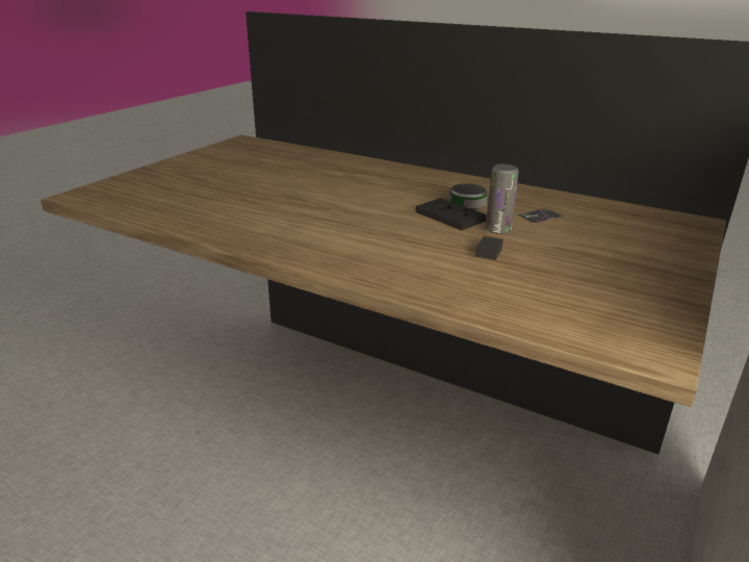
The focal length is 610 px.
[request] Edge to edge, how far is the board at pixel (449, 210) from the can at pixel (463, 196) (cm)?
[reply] 1.0 cm.
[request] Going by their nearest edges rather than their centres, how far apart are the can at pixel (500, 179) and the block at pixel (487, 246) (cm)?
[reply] 6.2 cm.
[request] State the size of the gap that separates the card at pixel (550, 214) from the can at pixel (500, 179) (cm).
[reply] 6.3 cm.
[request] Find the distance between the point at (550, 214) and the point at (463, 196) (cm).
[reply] 19.6 cm.
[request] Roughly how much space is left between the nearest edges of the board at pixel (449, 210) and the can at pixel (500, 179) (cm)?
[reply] 2.1 cm.
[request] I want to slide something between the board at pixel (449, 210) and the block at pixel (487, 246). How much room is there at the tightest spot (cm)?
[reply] 7.9 cm.
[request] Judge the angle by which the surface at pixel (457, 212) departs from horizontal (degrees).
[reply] 3 degrees.
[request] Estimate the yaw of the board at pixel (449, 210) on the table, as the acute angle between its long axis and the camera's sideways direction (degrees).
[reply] 48 degrees.
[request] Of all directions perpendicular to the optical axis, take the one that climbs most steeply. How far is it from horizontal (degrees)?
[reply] 62 degrees.
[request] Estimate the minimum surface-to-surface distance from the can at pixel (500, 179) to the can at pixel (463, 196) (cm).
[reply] 9.1 cm.
